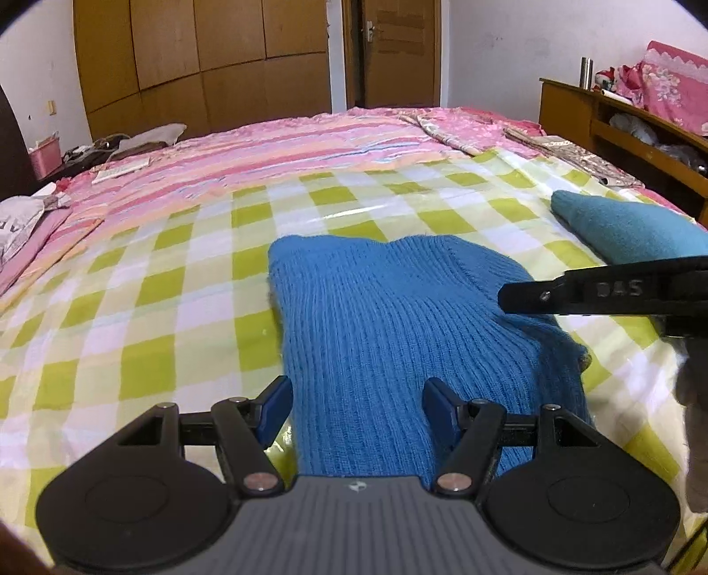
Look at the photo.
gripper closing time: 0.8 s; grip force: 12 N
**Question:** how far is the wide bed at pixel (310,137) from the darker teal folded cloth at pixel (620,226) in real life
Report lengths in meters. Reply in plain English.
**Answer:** Just about 0.715 metres.

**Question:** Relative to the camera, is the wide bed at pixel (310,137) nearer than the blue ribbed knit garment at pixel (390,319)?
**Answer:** No.

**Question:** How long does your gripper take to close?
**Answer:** My gripper takes 0.8 s to close.

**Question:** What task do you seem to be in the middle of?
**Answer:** I seem to be handling or folding clothing laid out on a bed.

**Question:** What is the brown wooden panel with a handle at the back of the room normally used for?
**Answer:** Entering or leaving a room

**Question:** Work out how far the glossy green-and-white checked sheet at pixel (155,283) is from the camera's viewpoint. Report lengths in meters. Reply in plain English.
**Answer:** I'd estimate 0.309 metres.

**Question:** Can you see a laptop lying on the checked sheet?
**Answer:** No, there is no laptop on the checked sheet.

